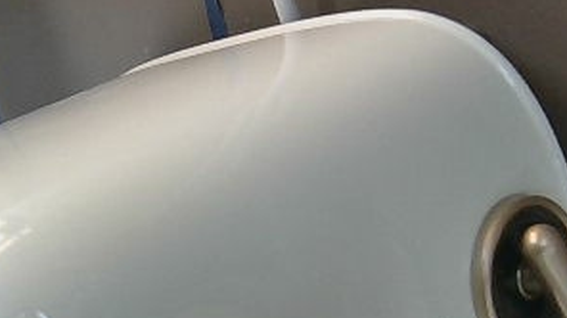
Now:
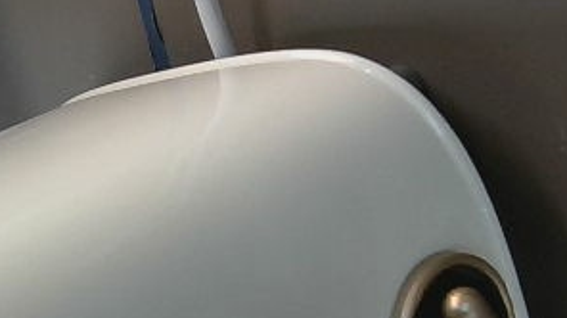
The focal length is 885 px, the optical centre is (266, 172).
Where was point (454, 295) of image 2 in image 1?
[534, 231]
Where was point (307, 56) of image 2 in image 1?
[375, 16]
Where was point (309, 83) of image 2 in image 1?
[384, 38]
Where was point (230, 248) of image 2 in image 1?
[326, 182]
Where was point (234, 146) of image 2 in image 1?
[321, 93]
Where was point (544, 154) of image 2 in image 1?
out of view
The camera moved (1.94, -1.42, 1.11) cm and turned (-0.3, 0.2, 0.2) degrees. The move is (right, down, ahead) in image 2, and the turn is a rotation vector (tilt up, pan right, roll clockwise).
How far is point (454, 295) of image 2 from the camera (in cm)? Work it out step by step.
In image 1: (534, 231)
Lens distortion: small
Without the rotation = (534, 231) rotated by (0.3, -0.2, -0.2) degrees = (531, 225)
Disparity in x = 531 − 454 = 77 px
Pixels from centre = 531 − 266 = 265 px
Depth = (focal length × move right − pixels from centre × move ahead) ÷ disparity = (885 × 1.94 − 265 × 1.11) ÷ 77 = (1716.9 − 294.15) ÷ 77 = 1422.75 ÷ 77 = 18.5 cm
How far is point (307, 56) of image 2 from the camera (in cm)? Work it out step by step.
In image 1: (375, 16)
Lens distortion: small
Without the rotation = (375, 16) rotated by (0.3, -0.2, -0.2) degrees = (371, 11)
Disparity in x = 371 − 307 = 64 px
Pixels from centre = 371 − 266 = 105 px
Depth = (focal length × move right − pixels from centre × move ahead) ÷ disparity = (885 × 1.94 − 105 × 1.11) ÷ 64 = (1716.9 − 116.55) ÷ 64 = 1600.35 ÷ 64 = 25.0 cm
